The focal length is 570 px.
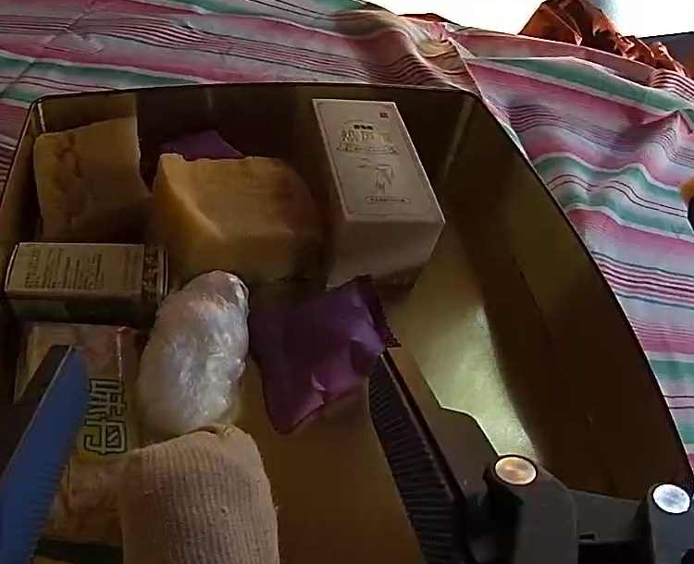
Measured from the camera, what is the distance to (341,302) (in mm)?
251

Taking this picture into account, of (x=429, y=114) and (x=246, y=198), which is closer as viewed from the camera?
(x=246, y=198)

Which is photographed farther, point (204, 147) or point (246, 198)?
point (204, 147)

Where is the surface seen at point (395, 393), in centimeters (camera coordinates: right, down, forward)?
(1.0, 2.1, 10.7)

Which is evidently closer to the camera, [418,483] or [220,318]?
[418,483]

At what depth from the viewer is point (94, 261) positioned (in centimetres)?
23.3

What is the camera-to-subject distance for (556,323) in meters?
0.300

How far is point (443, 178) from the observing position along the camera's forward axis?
1.224 ft

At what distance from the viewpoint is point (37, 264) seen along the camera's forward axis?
22.3 cm

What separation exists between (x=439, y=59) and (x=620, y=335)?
303 mm

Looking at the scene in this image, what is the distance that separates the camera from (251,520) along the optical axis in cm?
16.9

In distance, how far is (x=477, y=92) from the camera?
1.345 ft

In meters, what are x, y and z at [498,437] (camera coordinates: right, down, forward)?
(0.075, 0.075, 0.262)

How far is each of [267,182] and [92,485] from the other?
0.164m

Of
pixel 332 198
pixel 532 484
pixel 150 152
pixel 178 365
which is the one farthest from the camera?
pixel 150 152

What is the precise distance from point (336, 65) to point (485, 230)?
19.5 cm

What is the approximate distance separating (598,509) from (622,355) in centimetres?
19.2

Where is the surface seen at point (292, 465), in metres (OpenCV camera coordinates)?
(-0.020, 0.078, 0.231)

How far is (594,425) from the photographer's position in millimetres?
269

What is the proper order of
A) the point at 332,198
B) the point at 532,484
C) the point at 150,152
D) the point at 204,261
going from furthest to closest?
the point at 150,152
the point at 332,198
the point at 204,261
the point at 532,484

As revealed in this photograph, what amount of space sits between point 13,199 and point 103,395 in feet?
0.358

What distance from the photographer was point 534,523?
74 millimetres

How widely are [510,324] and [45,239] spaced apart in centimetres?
24.8
